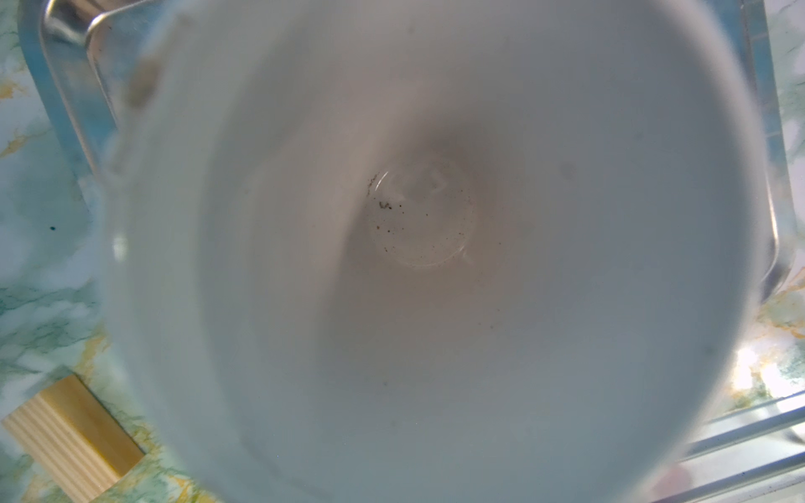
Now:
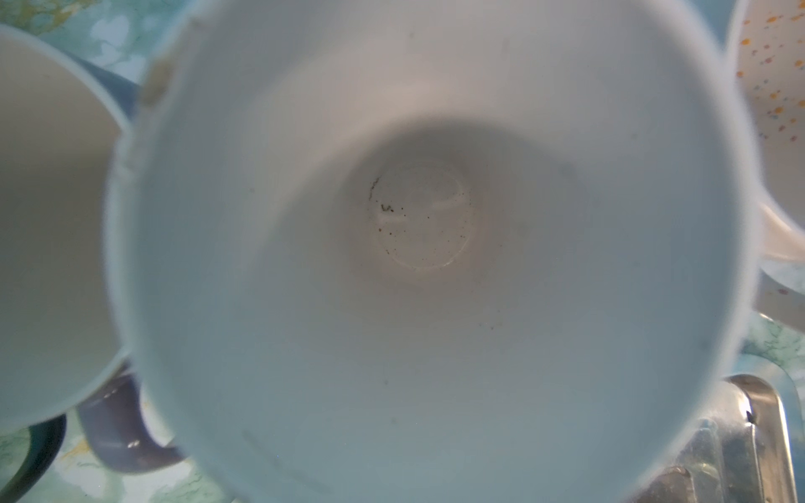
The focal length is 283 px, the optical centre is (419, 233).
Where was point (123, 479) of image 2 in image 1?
out of view
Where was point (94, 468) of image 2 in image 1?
out of view
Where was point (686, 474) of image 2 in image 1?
out of view
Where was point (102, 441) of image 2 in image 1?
out of view
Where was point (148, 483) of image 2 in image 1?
out of view
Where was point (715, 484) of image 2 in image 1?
out of view
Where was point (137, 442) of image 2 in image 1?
out of view
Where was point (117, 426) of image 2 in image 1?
out of view
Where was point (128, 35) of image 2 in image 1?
out of view
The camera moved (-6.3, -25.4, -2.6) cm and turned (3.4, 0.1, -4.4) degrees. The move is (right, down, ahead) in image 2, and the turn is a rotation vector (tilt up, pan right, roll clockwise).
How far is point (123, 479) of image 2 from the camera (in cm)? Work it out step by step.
In image 1: out of view, so can't triangulate
Depth ≈ 16.7 cm
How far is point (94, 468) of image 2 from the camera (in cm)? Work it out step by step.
In image 1: out of view, so can't triangulate
Depth ≈ 16.6 cm
